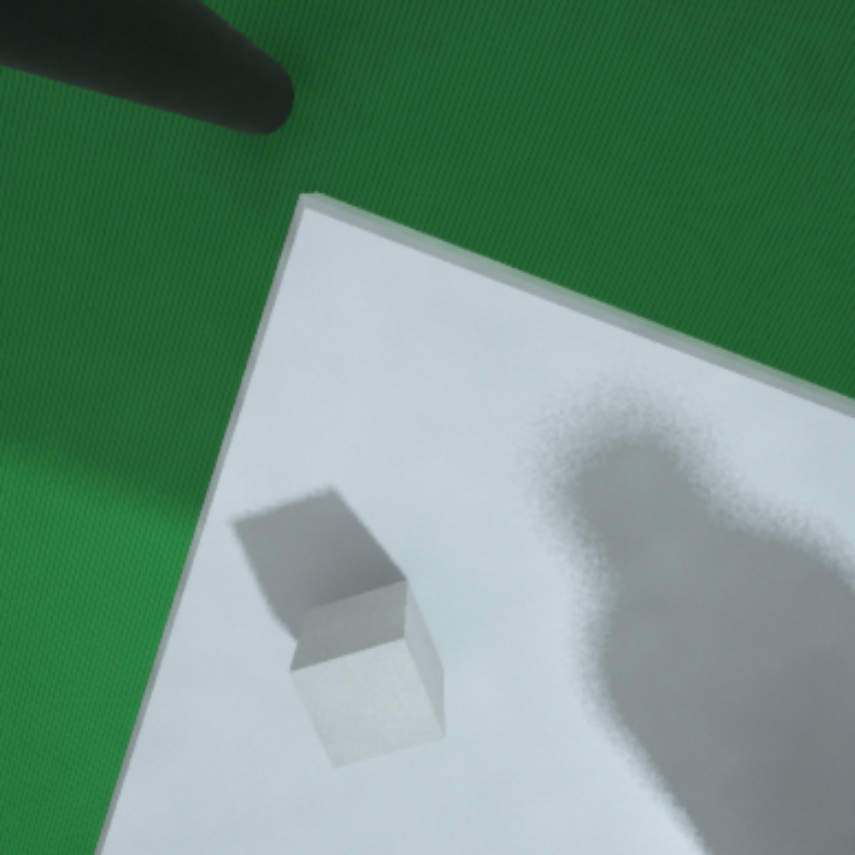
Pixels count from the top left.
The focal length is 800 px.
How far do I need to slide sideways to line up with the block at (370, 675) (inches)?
Left 0.7 in
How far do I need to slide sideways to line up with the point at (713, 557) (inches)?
Right 2.3 in
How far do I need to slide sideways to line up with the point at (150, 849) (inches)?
Left 3.0 in
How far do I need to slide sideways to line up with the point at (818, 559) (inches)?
Right 3.2 in
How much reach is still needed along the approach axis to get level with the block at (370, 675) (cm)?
6.7 cm
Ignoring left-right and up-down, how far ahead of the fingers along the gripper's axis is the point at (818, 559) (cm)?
8.9 cm
